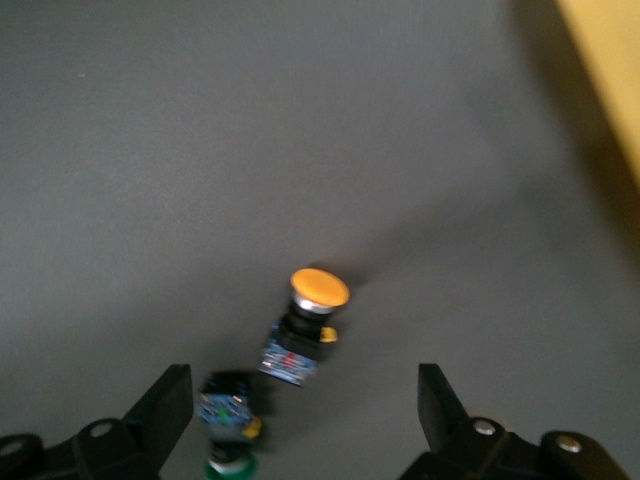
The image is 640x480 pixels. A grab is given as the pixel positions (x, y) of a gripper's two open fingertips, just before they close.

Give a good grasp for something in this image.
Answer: [[258, 302], [359, 326]]

